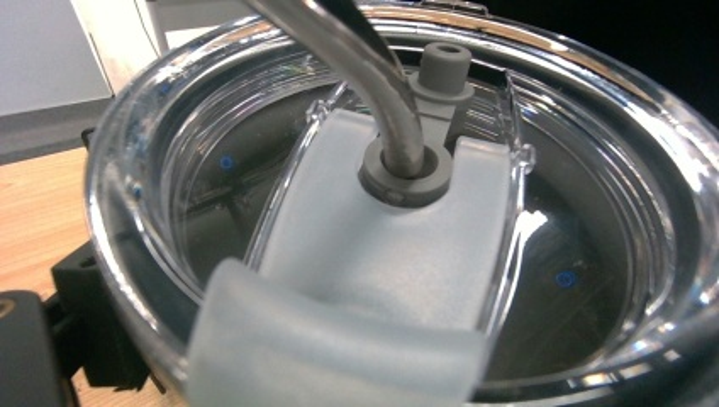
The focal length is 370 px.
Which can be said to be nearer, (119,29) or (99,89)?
(99,89)

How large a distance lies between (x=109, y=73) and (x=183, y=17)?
523mm

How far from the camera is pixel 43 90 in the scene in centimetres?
142.7

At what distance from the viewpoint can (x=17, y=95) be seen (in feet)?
4.57

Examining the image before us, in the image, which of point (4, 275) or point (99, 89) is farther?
point (99, 89)

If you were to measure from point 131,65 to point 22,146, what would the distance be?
2.469ft

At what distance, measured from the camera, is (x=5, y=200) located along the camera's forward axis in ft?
1.17

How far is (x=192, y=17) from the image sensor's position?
66.77 inches

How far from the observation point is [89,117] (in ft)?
5.11

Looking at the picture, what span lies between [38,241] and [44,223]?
23 mm

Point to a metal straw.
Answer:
(373, 77)

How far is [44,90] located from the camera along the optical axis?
1.43 metres

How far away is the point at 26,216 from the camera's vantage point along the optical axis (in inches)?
13.52

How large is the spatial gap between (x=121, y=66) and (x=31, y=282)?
6.666 ft

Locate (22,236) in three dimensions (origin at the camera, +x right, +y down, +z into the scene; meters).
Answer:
(-0.301, 0.029, 0.326)

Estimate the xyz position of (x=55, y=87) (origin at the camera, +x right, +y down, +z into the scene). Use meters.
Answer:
(-1.203, -0.460, 1.442)

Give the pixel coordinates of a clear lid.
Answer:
[399,211]

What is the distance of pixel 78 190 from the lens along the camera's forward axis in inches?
14.68
